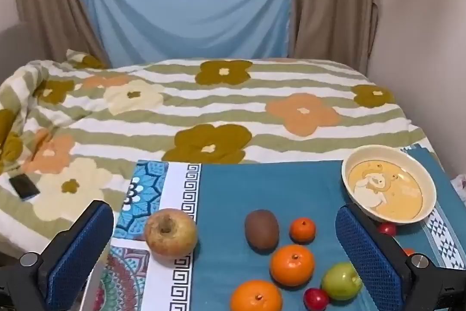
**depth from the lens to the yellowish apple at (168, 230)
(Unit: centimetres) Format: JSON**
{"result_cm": 31.8}

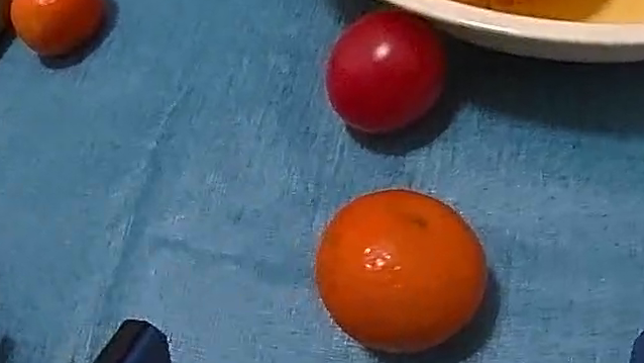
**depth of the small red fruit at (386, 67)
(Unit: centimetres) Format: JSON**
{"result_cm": 15.5}

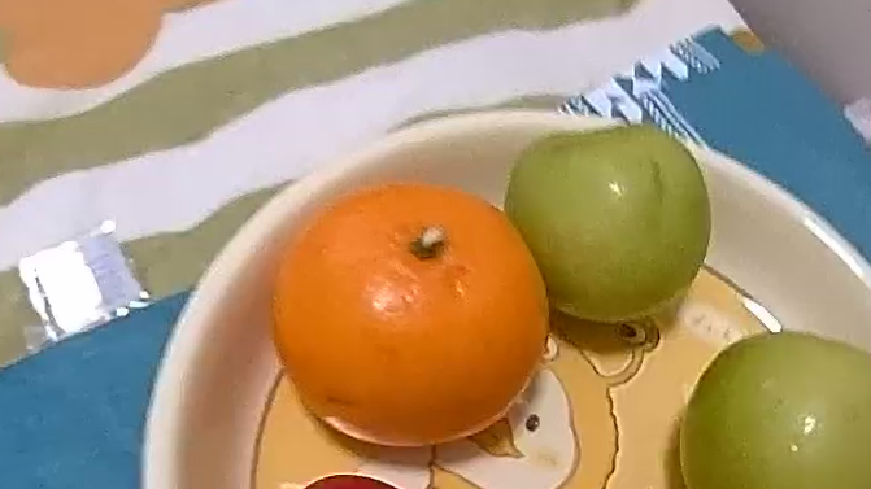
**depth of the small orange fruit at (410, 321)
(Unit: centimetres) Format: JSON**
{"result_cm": 15.6}

